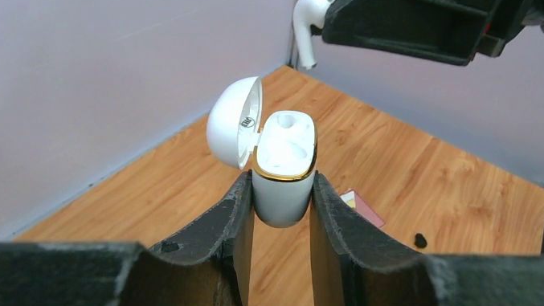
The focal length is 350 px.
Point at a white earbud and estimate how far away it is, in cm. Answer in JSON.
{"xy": [312, 5], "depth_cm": 13.2}
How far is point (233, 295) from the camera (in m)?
0.08
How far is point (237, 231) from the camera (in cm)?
8.7
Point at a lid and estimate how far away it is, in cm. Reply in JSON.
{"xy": [234, 119], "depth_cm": 11.5}
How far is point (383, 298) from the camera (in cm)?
4.8
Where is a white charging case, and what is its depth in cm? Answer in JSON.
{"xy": [281, 147], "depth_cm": 12.5}
